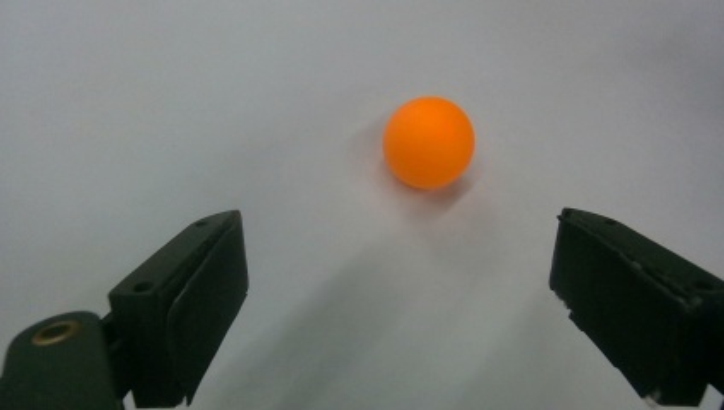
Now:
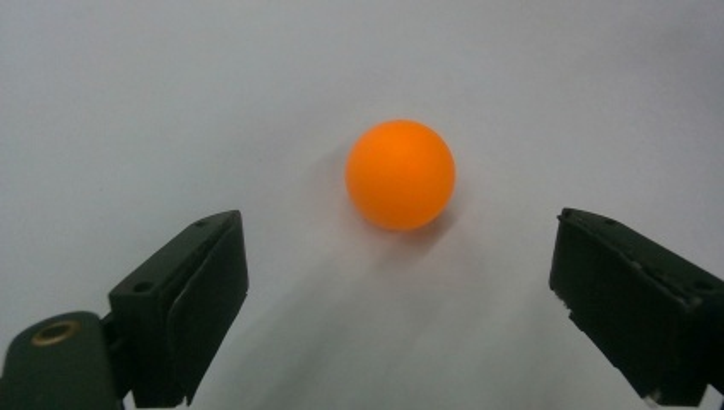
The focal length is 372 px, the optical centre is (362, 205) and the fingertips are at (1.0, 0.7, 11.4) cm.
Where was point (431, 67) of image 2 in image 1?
[450, 61]
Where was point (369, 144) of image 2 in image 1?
[405, 115]
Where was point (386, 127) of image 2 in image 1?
[419, 101]
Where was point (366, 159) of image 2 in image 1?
[402, 127]
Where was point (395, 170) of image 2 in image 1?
[427, 135]
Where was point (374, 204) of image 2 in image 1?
[406, 165]
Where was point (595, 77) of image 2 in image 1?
[596, 78]
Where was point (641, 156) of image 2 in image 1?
[635, 149]
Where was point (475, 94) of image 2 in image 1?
[490, 86]
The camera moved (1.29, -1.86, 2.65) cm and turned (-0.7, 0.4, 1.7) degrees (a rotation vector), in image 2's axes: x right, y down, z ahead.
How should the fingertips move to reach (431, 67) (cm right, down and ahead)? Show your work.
Match in image 1: (450, 61)
Lens distortion: small
Without the rotation = (450, 61) rotated by (0.7, -0.4, -1.7) degrees = (443, 53)
Disparity in y = 53 − 67 = -14 px
Pixels from centre = 53 − 205 = -152 px
Depth = (focal length × move down − pixels from centre × move ahead) ÷ disparity = (372 × (-1.86) − (-152) × 2.65) ÷ (-14) = (-691.92 − (-402.8)) ÷ (-14) = -289.12 ÷ (-14) = 20.7 cm
Right of the camera = (x − centre x) × depth ÷ focal length = (431 − 362) × 20.7 ÷ 372 = 3.8 cm
Down from the camera = (y − centre y) × depth ÷ focal length = (67 − 205) × 20.7 ÷ 372 = -7.7 cm
From the fingertips = (right, down, depth) − fingertips = (3.8, -7.7, 20.7) − (1.0, 0.7, 11.4) = (2.8, -8.4, 9.3) cm
Would closing now pinch that exact spot? no
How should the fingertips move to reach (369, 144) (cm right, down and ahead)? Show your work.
Match in image 1: (405, 115)
Lens distortion: small
Without the rotation = (405, 115) rotated by (0.7, -0.4, -1.7) degrees = (400, 109)
Disparity in y = 109 − 144 = -35 px
Pixels from centre = 109 − 205 = -96 px
Depth = (focal length × move down − pixels from centre × move ahead) ÷ disparity = (372 × (-1.86) − (-96) × 2.65) ÷ (-35) = (-691.92 − (-254.4)) ÷ (-35) = -437.52 ÷ (-35) = 12.5 cm
Right of the camera = (x − centre x) × depth ÷ focal length = (369 − 362) × 12.5 ÷ 372 = 0.2 cm
Down from the camera = (y − centre y) × depth ÷ focal length = (144 − 205) × 12.5 ÷ 372 = -2.0 cm
From the fingertips = (right, down, depth) − fingertips = (0.2, -2.0, 12.5) − (1.0, 0.7, 11.4) = (-0.8, -2.7, 1.1) cm
Would closing now pinch that exact spot? no
